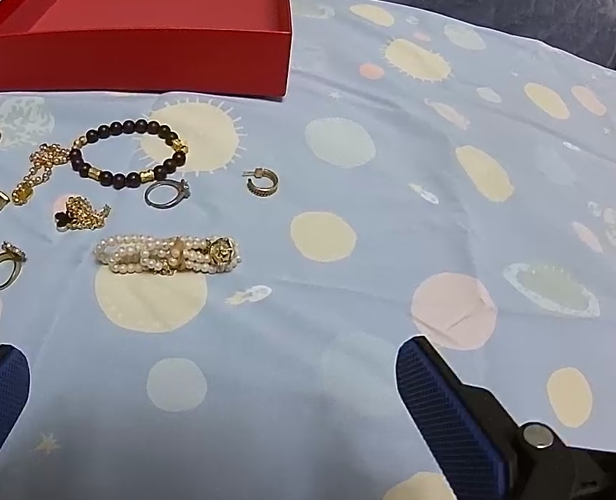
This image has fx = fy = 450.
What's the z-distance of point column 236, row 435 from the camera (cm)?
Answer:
16.7
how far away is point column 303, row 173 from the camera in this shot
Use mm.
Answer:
261
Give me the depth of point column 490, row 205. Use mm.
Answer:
272
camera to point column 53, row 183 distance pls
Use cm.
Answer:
22.3
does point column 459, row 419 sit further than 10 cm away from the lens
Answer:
No.
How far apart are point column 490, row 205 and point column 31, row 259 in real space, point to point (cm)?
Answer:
26.7
